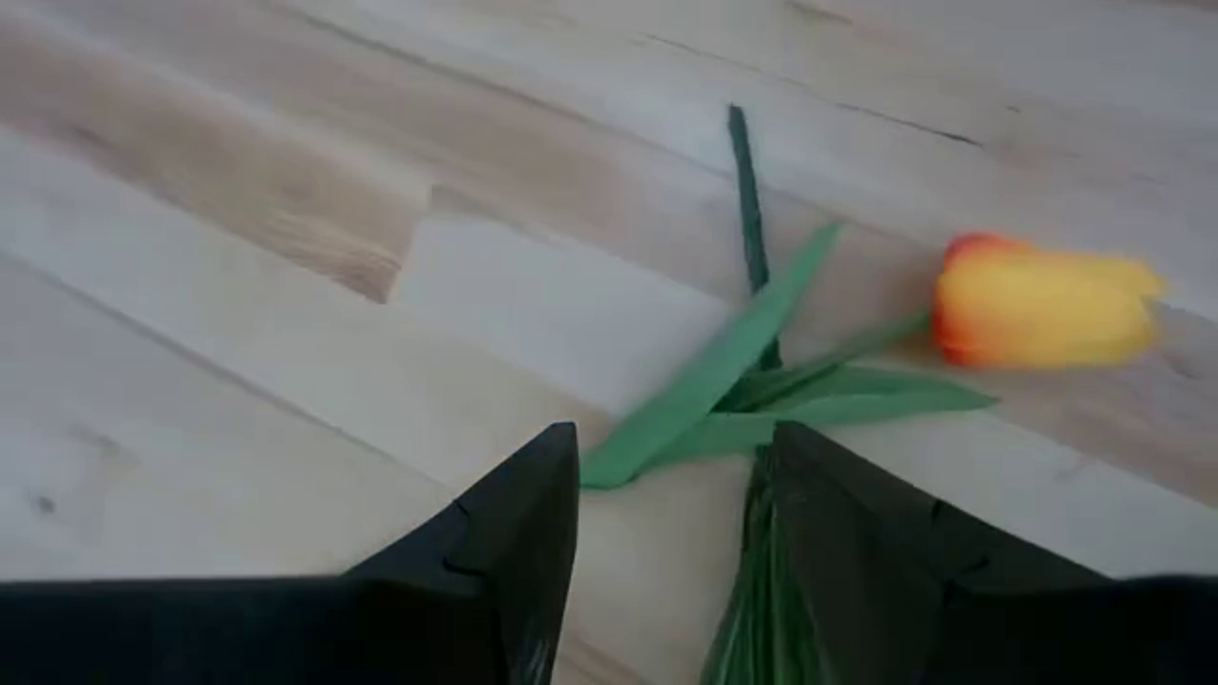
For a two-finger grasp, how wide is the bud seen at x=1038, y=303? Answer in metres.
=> 0.028 m
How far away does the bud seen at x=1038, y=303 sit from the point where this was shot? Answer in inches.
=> 5.5 in
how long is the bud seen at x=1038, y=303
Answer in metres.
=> 0.049 m
